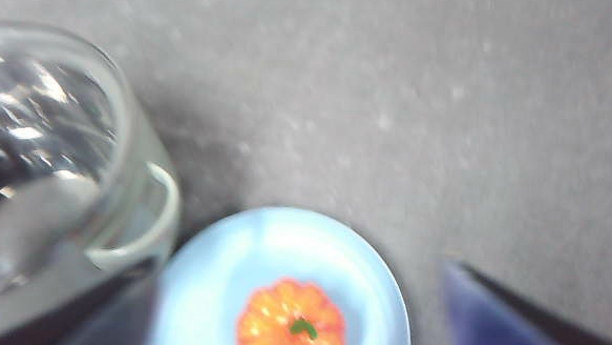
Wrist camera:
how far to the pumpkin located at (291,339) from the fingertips Approximately 7.8 in
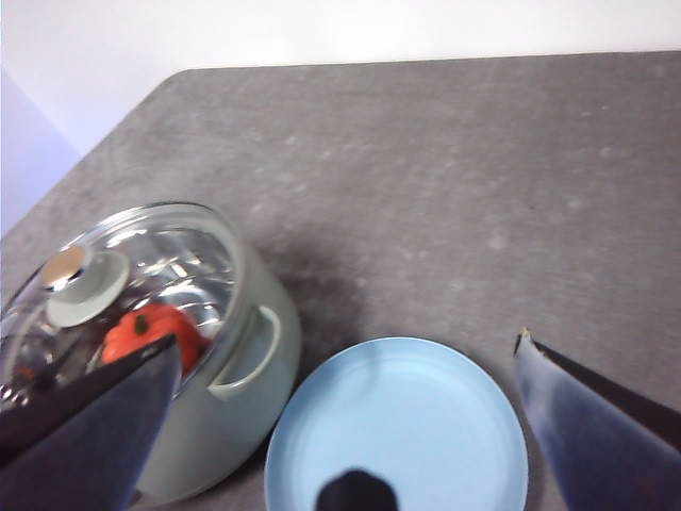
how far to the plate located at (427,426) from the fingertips Approximately 11.4 in
